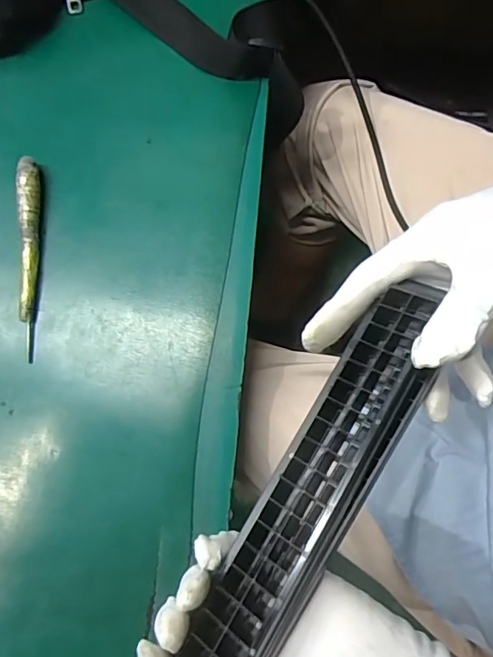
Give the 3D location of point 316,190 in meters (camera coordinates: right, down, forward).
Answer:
(0.079, -0.154, 0.540)

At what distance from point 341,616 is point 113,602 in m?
0.175

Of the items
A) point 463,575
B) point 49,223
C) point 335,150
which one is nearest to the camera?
point 463,575

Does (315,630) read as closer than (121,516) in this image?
Yes

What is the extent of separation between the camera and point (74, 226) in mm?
384

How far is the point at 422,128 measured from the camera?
1.470 ft

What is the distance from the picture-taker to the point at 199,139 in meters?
0.395

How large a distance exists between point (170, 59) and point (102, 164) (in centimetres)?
10.9

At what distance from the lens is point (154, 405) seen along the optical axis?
356mm

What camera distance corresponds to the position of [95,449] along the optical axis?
353 millimetres

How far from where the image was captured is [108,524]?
1.127 feet

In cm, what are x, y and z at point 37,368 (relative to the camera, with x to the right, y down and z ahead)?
(-15.7, 3.0, 36.2)

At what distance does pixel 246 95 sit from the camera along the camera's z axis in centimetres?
39.9

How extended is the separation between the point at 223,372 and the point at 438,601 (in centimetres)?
22.3

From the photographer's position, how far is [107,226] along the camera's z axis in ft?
1.263

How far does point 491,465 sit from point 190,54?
0.381 metres

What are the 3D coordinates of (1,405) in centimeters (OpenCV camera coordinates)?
(-18.2, 5.7, 35.8)

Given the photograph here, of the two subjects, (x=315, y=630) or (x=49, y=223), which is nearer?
(x=315, y=630)

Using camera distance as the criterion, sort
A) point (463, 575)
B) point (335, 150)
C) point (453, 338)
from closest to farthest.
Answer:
1. point (453, 338)
2. point (463, 575)
3. point (335, 150)

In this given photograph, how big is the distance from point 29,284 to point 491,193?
313mm

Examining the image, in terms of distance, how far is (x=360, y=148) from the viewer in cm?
46.3

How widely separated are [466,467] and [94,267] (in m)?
0.314

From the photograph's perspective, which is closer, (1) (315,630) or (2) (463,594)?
(1) (315,630)
